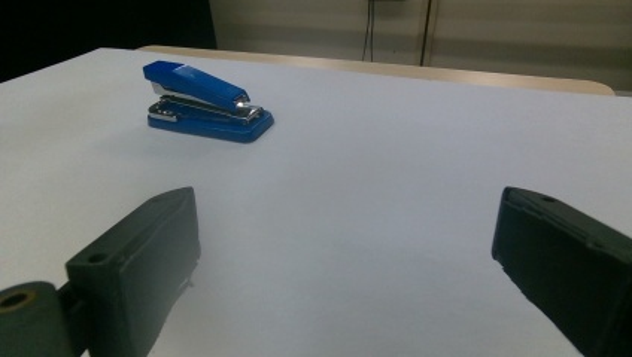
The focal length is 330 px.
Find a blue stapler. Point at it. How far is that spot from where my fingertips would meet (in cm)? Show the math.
Where the fingertips would meet: pixel (341, 196), depth ≈ 11.2 cm
Blue stapler: pixel (204, 107), depth ≈ 31.5 cm
Ahead = object depth − fingertip depth = 31.5 − 11.2 = 20.3 cm
Right of the fingertips ≈ -11.6 cm
Down from the fingertips ≈ -7.5 cm
Distance = √(ahead² + right² + down²) = √(20.3² + (-11.6)² + (-7.5)²) = 24.6 cm
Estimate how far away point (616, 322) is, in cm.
6.0
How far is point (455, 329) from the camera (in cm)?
15.5
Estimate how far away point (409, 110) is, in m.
0.330
